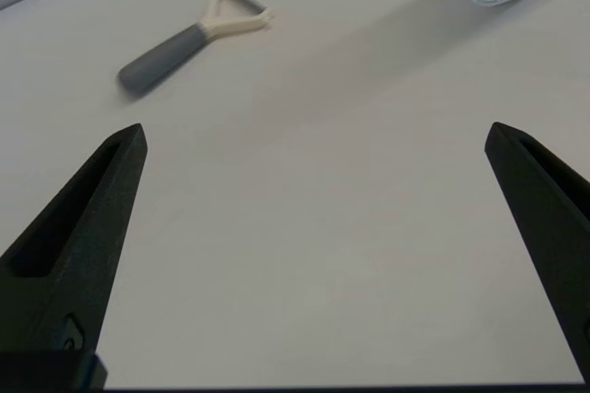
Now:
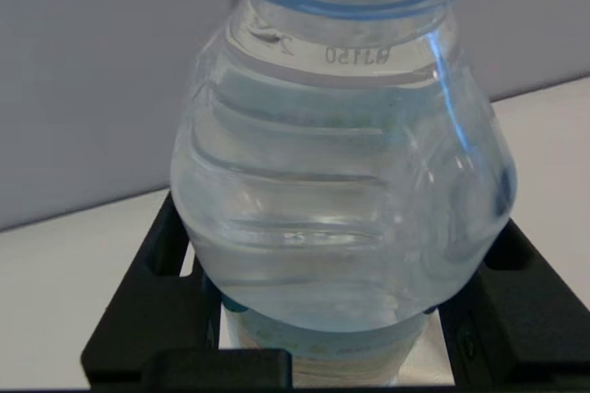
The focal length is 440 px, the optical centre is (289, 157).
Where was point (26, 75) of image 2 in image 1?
out of view
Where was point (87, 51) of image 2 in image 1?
out of view
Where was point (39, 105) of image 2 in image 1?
out of view
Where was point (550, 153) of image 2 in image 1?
out of view
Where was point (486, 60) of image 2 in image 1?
out of view
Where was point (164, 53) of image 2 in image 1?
out of view
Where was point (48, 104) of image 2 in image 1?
out of view
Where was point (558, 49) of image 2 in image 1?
out of view
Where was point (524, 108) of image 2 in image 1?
out of view
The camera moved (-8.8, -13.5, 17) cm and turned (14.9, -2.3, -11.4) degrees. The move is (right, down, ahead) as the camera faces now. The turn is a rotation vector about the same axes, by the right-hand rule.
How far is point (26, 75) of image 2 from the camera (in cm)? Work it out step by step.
Same point in image 1: out of view, so can't triangulate
Depth ≈ 25.6 cm
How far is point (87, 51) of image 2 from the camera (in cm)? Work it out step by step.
Same point in image 1: out of view, so can't triangulate
Depth ≈ 25.9 cm
